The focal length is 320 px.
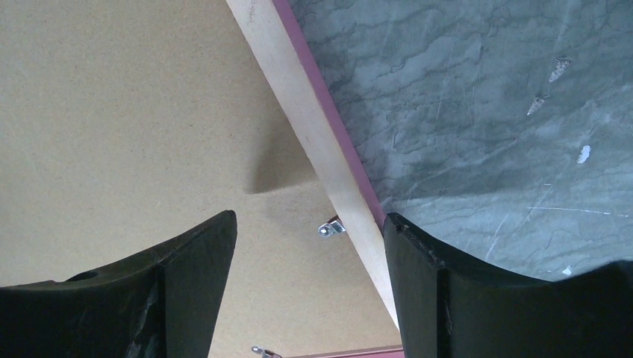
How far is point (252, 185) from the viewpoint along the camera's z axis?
0.173m

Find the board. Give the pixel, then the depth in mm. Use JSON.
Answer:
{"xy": [128, 112], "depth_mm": 164}

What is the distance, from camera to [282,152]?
16.0 centimetres

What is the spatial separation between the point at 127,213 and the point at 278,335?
0.436ft

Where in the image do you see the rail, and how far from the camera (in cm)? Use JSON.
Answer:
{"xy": [298, 105], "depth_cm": 13.9}

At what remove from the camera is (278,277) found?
20.4 centimetres

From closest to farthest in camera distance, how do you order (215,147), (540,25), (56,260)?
(540,25), (215,147), (56,260)

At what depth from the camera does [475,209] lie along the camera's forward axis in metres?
0.158

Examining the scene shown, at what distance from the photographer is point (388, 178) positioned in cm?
15.7

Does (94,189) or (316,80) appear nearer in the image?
(316,80)

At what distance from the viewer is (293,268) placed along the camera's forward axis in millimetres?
197

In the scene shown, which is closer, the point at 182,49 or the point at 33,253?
the point at 182,49

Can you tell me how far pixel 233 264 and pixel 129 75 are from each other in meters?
0.120

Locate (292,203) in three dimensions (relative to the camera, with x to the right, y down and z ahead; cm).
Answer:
(-1.6, 1.4, 17.4)

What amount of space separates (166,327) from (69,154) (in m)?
0.156

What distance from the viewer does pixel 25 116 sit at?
0.177 metres

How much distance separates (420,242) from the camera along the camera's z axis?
102 millimetres

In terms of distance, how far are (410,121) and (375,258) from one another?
2.88 inches

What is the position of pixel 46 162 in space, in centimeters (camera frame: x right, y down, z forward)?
(-16.4, -0.9, 19.1)
